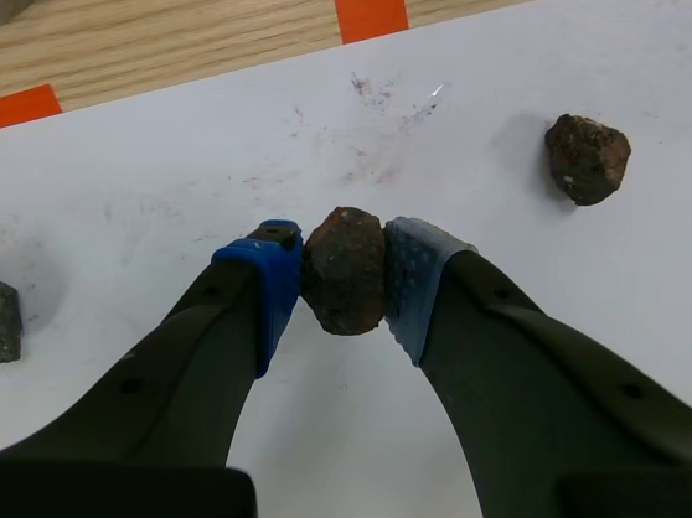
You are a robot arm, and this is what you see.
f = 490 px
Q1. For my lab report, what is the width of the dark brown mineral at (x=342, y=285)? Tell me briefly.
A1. Probably around 22 mm.

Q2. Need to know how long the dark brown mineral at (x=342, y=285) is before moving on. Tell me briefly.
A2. 35 mm.

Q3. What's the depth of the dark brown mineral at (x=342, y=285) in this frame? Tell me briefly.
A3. Around 129 mm.

